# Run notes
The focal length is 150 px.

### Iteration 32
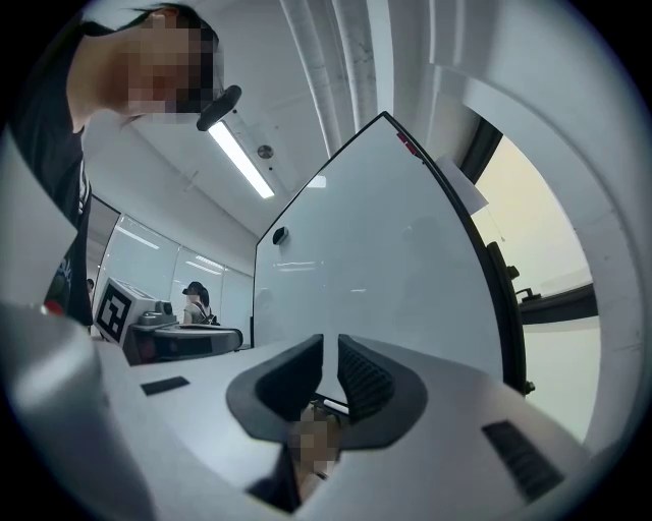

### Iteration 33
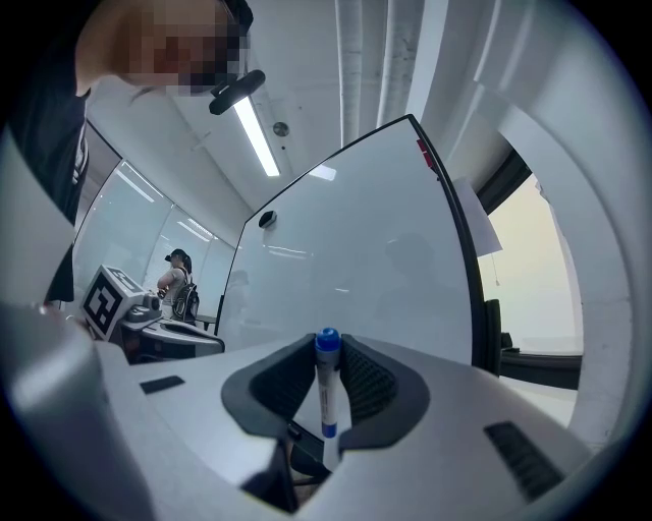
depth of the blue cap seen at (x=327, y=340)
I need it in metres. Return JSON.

{"value_m": 0.10}

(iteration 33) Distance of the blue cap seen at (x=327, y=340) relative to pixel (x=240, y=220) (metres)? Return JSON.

{"value_m": 4.28}

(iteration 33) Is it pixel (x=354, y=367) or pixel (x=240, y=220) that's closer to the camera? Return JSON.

{"value": "pixel (x=354, y=367)"}

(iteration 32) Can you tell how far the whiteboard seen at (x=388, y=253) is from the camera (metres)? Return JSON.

{"value_m": 0.35}

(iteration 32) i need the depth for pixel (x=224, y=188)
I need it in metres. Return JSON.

{"value_m": 2.59}

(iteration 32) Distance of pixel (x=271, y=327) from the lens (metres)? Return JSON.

{"value_m": 0.75}

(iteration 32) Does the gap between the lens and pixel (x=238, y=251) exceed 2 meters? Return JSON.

{"value": true}

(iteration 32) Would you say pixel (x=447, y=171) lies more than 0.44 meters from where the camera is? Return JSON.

{"value": false}

